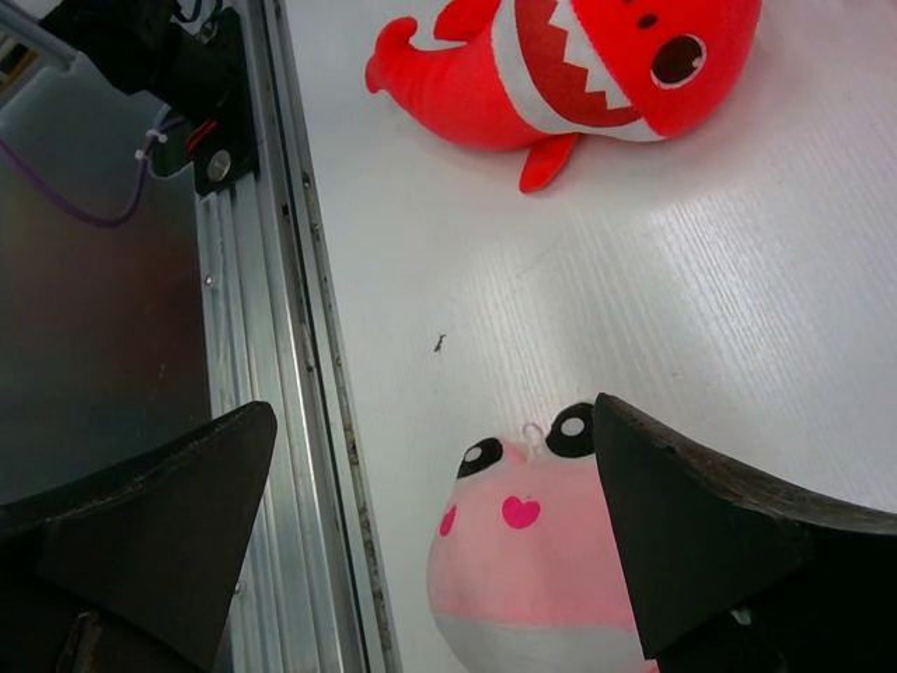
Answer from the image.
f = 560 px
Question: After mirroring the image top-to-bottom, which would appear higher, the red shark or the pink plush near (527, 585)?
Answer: The pink plush

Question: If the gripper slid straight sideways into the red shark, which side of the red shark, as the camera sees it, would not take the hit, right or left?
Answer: Right

